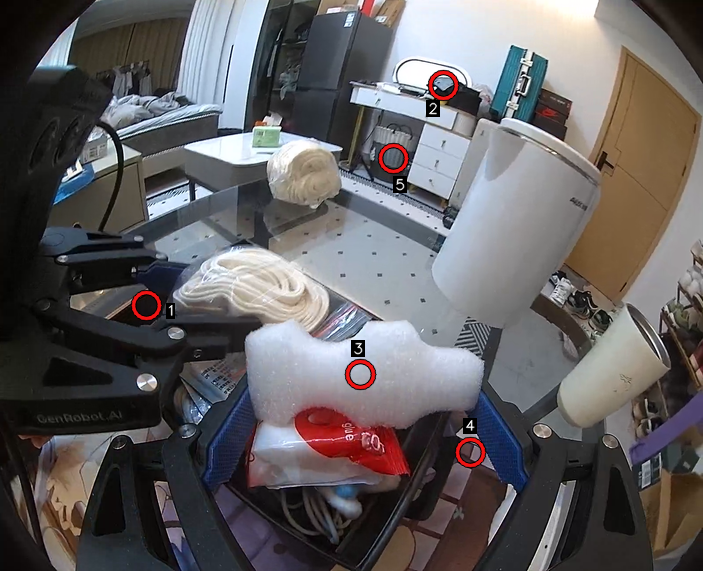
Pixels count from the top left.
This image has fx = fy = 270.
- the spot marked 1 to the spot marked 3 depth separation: 30 millimeters
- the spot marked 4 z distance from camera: 178 millimeters
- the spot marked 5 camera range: 1846 millimeters
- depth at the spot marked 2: 1369 millimeters
